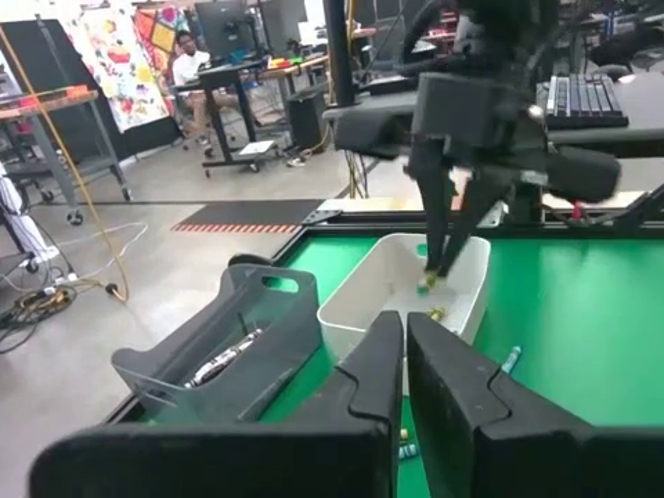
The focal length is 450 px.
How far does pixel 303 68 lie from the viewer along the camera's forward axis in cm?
457.6

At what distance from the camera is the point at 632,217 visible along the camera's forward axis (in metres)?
0.586

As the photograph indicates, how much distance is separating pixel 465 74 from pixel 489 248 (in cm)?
25.7

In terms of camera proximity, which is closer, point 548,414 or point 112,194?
point 548,414

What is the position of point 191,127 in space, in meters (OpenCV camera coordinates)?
(-1.877, -1.629, 6.182)

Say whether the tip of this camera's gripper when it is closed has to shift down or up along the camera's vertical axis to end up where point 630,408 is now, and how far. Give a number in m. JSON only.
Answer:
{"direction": "down", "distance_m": 0.116}

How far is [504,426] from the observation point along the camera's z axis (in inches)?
2.16

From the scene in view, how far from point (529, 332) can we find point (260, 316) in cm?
32.6

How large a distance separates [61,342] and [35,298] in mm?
599

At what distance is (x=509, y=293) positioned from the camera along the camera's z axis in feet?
1.763

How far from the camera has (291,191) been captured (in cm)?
368.5

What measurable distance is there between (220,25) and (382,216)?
389.2 centimetres

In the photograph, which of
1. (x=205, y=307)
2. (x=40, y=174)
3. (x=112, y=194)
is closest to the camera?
(x=205, y=307)

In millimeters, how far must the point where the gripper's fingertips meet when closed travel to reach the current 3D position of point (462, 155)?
199

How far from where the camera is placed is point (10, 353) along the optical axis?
2335 mm

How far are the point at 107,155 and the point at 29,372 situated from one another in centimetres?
269.7

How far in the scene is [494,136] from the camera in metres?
0.234

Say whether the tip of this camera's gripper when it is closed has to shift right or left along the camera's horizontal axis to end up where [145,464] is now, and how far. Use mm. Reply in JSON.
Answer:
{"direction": "left", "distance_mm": 33}

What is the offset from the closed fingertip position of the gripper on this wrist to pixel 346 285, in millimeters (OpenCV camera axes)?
(-1, 20, 379)

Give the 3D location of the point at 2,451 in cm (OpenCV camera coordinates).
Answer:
(-121.7, 75.1, 172.6)

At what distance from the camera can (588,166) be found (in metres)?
0.252

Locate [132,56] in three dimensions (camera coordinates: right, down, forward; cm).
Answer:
(-239.6, -232.3, 556.2)

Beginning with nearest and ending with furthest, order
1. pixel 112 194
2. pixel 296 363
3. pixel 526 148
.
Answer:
pixel 526 148 < pixel 296 363 < pixel 112 194

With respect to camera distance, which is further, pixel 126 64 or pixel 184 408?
pixel 126 64

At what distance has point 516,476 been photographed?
4.7 cm

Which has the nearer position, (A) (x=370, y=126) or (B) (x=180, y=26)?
(A) (x=370, y=126)

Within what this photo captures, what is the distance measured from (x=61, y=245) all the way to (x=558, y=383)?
3889 millimetres
